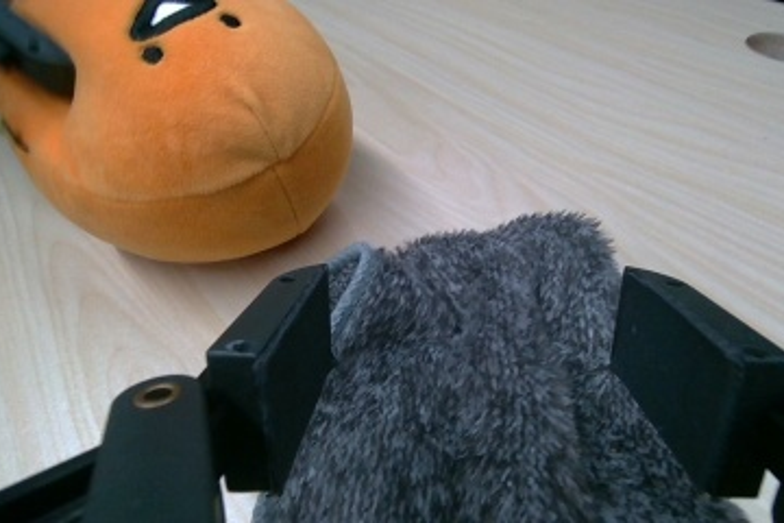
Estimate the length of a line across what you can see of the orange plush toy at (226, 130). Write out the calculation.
Actual size ≈ 11.9 cm
Edge pixels: (9, 130), (351, 130)
Size in pixels = 351 - 9 = 342 px
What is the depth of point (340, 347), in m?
0.14
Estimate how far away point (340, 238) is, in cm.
21.7
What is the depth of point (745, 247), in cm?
20.8
